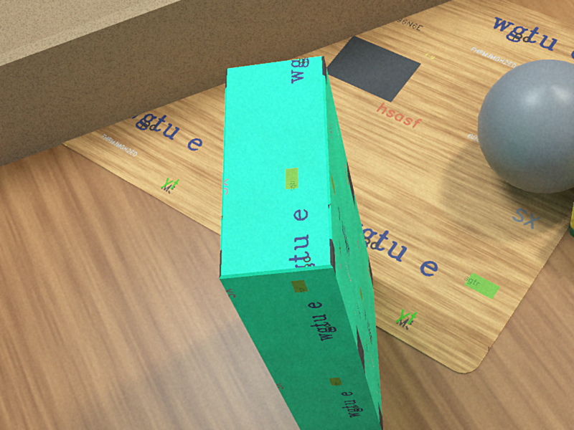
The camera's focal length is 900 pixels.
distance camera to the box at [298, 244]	11.1 inches
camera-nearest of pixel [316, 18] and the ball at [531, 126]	the ball at [531, 126]
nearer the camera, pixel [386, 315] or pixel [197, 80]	pixel [386, 315]
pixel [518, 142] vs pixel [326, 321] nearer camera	pixel [326, 321]
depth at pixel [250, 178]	11.7 inches
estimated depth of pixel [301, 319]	12.1 inches
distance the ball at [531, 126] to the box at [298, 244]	7.3 inches
